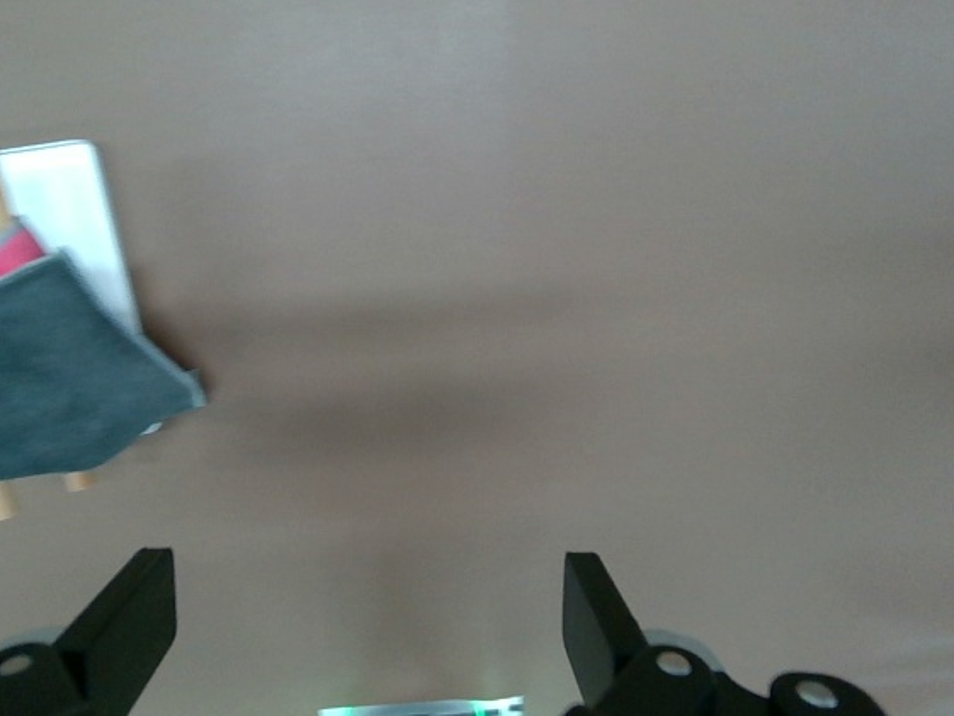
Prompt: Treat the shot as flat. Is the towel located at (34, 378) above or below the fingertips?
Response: Above.

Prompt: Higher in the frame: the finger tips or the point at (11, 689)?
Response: The finger tips.

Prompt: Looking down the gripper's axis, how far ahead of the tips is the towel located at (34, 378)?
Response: Roughly 262 mm.

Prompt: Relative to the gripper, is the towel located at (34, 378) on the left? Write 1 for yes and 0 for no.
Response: 1

